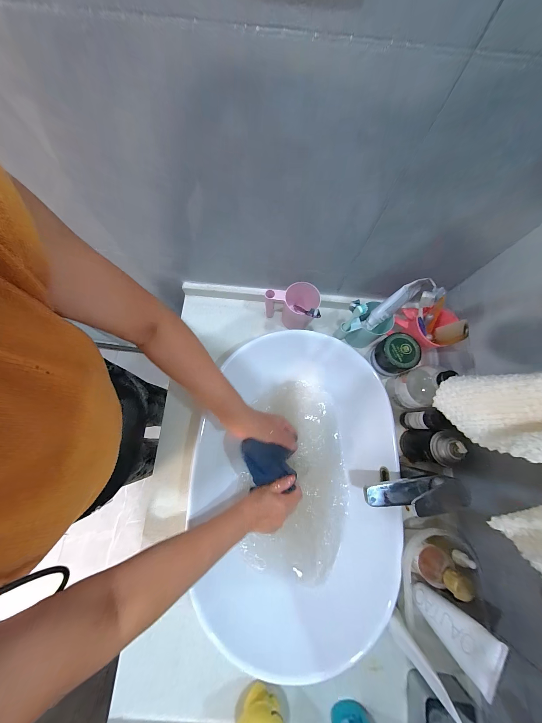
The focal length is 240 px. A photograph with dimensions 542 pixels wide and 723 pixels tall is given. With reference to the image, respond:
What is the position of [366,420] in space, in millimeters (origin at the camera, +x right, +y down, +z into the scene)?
(212, 131, 534)

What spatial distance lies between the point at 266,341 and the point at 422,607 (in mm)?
531

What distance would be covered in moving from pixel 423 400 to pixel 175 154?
21.97 inches

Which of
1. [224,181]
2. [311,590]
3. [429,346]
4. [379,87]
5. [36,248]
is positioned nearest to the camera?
[36,248]

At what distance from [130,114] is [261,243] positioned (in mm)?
234

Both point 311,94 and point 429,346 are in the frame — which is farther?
point 429,346

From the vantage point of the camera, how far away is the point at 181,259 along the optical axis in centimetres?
49.5

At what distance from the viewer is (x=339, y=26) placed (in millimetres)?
195

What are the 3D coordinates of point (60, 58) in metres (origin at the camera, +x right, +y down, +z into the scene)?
(-0.197, -0.284, 0.226)

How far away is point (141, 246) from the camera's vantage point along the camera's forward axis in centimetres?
46.5

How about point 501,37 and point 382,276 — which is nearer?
point 501,37

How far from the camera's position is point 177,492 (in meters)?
0.48

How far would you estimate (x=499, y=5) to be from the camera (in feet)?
0.59

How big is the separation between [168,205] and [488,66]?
15.49 inches

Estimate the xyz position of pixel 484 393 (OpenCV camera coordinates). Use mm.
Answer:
(224, 34, 252)

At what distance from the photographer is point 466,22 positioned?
0.626ft

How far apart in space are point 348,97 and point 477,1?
0.332 feet

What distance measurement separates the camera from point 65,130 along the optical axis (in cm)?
28.5

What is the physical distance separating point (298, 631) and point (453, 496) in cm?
35.0

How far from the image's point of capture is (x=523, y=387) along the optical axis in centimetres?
22.1

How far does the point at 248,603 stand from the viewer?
44.0 centimetres

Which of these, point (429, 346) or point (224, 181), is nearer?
point (224, 181)

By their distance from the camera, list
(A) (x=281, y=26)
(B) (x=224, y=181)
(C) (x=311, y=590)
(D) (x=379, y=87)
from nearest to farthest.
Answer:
(A) (x=281, y=26) < (D) (x=379, y=87) < (B) (x=224, y=181) < (C) (x=311, y=590)
